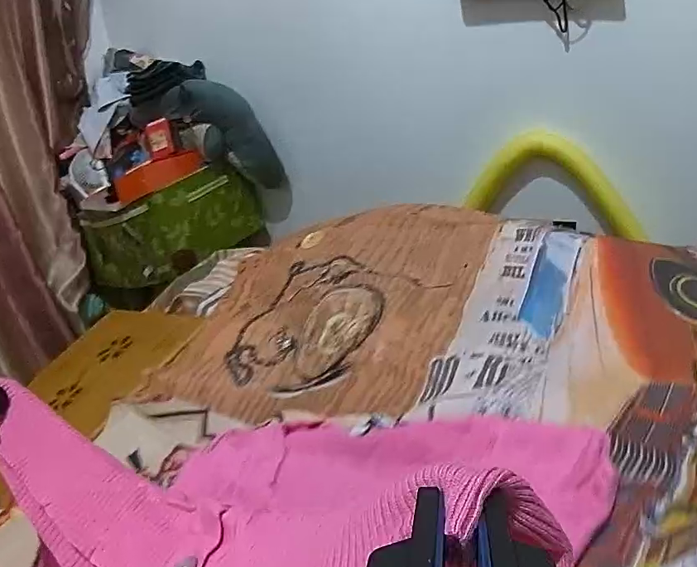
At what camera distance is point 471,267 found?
0.62 meters

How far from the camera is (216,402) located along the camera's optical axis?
1.923 ft

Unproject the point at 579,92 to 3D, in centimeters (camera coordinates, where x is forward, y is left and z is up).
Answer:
(114.6, -55.3, 51.2)

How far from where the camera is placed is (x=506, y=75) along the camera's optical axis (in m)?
1.23

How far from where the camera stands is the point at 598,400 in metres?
0.37

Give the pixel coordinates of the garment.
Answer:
[319, 496]

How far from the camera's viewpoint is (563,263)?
22.47 inches

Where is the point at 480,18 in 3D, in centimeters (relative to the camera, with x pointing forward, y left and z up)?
(118.8, -30.3, 71.0)

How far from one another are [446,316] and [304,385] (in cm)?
18.0

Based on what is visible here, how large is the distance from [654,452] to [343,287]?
0.44 m

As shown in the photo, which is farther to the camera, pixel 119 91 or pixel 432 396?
pixel 119 91

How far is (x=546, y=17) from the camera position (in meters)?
1.10

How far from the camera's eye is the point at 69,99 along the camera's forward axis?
5.827 ft

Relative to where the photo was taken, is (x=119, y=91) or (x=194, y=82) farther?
(x=119, y=91)

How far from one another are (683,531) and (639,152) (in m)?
1.17

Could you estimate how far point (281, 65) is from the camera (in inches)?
61.50

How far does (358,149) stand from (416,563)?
1562 mm
